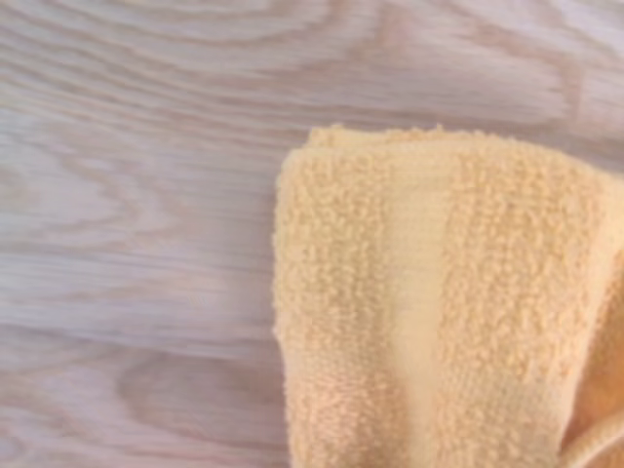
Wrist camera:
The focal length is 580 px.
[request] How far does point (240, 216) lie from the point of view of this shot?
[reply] 0.156 m
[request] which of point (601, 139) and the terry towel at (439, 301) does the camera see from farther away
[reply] point (601, 139)
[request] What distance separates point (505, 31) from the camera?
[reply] 0.170 m
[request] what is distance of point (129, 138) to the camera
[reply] 0.153 m
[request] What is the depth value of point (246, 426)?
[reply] 0.154 m
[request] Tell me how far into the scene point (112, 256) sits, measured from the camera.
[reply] 0.151 m
